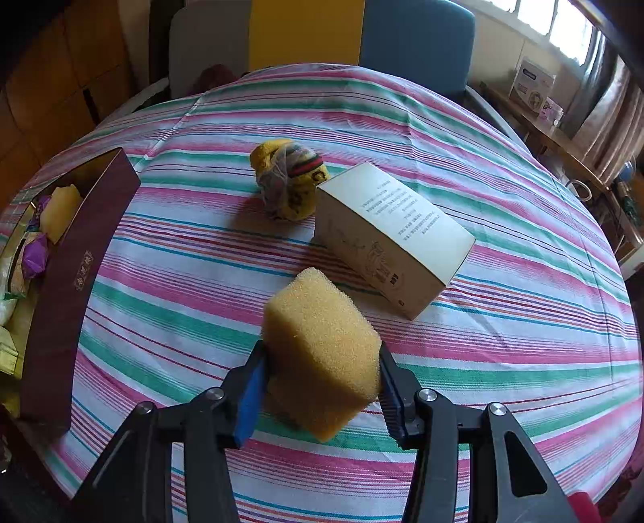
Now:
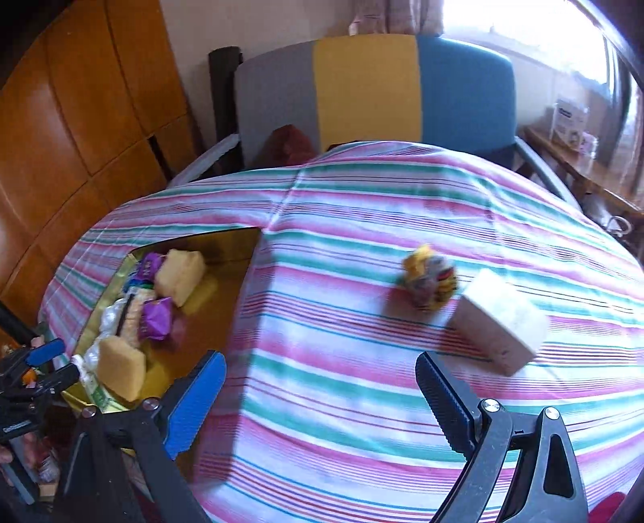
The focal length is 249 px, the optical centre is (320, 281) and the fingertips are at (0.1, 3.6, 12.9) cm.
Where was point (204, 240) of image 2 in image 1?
[85, 173]
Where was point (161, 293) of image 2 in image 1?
[41, 232]
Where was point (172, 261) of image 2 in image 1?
[54, 199]
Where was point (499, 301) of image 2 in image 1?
[380, 197]
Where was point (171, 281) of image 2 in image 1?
[49, 218]
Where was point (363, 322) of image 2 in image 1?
[204, 236]
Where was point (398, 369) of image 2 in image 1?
[231, 295]
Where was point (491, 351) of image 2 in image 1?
[376, 276]
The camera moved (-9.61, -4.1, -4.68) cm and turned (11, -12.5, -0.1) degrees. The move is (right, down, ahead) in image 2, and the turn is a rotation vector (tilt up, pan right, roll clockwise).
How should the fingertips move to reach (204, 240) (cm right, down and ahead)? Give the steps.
Match in image 1: (85, 173)
Lens distortion: too large to triangulate
Estimated depth ≈ 30.9 cm
Right of the camera ≈ -15.7 cm
Down from the camera ≈ -5.5 cm
From the fingertips = (right, down, depth) − fingertips = (-15.7, -5.5, 30.9) − (0.1, 3.6, 12.9) = (-15.8, -9.1, 18.0) cm
Between the fingers? no
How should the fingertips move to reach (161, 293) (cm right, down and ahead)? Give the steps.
Match in image 1: (41, 232)
Lens distortion: too large to triangulate
Estimated depth ≈ 27.4 cm
Right of the camera ≈ -20.6 cm
Down from the camera ≈ 1.5 cm
From the fingertips = (right, down, depth) − fingertips = (-20.6, 1.5, 27.4) − (0.1, 3.6, 12.9) = (-20.7, -2.1, 14.5) cm
Between the fingers? no
